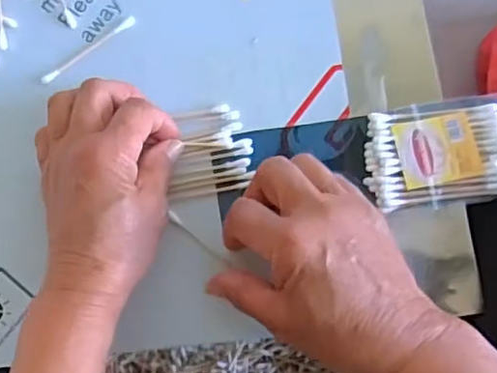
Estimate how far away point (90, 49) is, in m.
0.402
